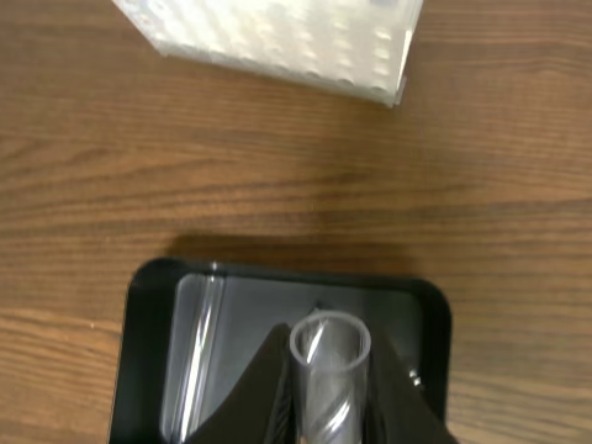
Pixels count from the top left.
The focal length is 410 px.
the test tube @ (331, 368) vs the surface at (508, 53) closest - the test tube @ (331, 368)
the surface at (123, 102) distance from the test tube @ (331, 368) - 29 centimeters
the surface at (123, 102) depth - 31 centimeters
farther target (the surface at (127, 276), the surface at (485, 274)) - the surface at (127, 276)
the surface at (508, 53)–the surface at (48, 386) distance - 39 centimeters
straight-line distance the surface at (411, 120) to the surface at (485, 274) - 12 centimeters
